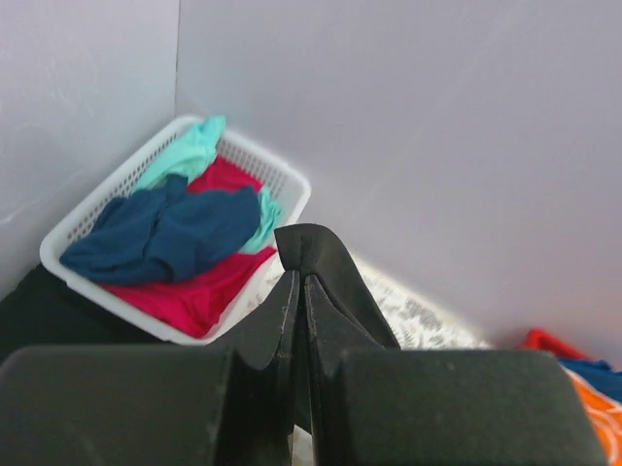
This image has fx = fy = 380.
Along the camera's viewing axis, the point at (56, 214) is 52.9 centimeters out.
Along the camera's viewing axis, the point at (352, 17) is 45.6 centimeters out.
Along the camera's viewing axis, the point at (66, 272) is 46.4 centimeters out.
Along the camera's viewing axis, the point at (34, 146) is 42.8 centimeters out.
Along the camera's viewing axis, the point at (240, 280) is 56.5 centimeters out.
